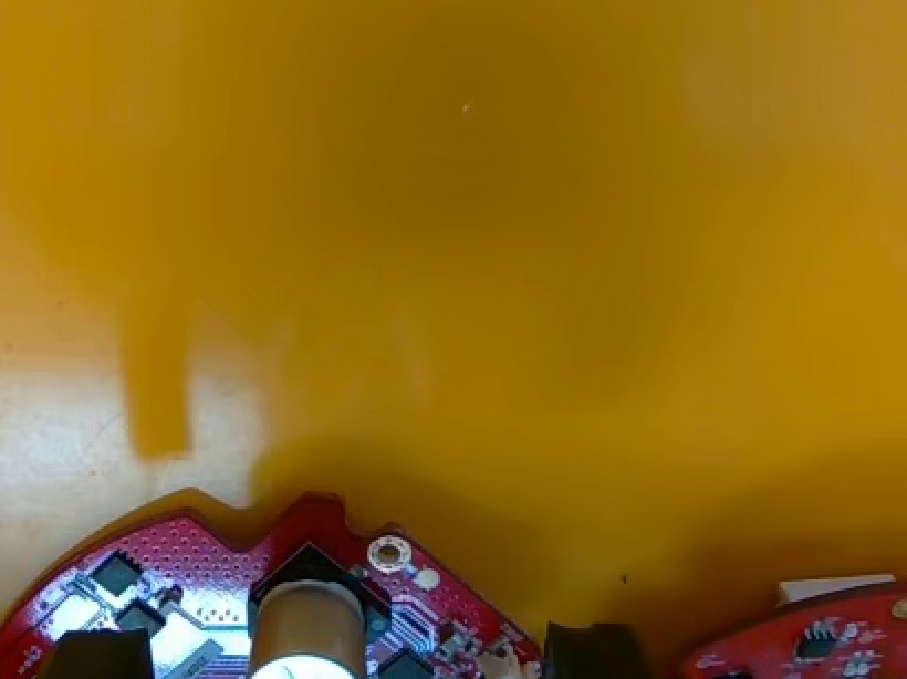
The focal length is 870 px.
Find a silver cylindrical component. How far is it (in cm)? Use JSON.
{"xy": [308, 655], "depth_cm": 11.0}
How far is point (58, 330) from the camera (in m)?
0.111
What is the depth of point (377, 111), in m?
0.104
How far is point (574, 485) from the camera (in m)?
0.129
